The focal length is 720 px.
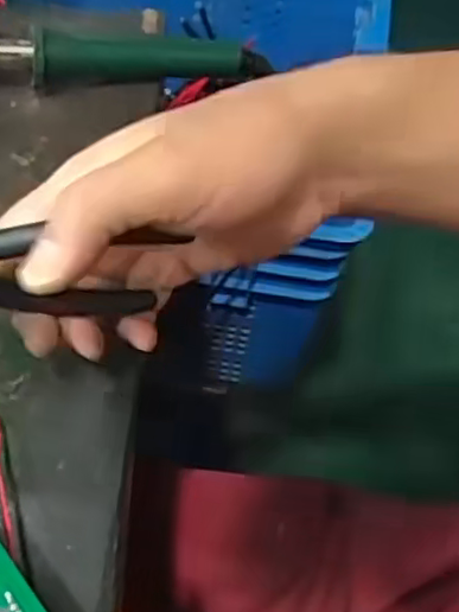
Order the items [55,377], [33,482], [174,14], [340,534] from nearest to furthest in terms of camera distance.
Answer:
[33,482]
[55,377]
[340,534]
[174,14]

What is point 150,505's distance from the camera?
547mm

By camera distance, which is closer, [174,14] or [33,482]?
[33,482]

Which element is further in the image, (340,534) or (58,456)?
(340,534)

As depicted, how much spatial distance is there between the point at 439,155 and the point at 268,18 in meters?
0.707

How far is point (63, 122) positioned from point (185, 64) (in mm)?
83

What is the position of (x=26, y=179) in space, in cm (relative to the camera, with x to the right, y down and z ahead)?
(-11.8, -7.1, 42.1)

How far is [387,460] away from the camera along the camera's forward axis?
4.084ft

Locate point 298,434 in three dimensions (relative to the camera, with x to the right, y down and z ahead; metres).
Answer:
(0.112, 0.218, 1.211)

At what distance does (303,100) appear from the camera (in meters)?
0.276

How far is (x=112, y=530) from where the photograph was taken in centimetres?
29.8

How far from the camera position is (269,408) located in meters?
1.180

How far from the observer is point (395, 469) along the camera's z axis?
4.094 ft

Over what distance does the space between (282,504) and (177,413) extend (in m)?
0.648

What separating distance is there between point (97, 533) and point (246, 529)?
0.225 metres

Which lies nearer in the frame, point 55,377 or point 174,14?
point 55,377

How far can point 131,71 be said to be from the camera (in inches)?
18.37

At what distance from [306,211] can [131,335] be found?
0.090 meters

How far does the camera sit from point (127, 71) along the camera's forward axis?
1.530 feet

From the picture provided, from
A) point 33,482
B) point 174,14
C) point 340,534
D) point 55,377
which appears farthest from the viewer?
point 174,14

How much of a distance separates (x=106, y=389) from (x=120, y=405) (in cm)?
1.2

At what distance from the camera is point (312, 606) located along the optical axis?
446 mm

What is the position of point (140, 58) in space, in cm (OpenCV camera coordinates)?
(-5.7, -14.4, 46.4)
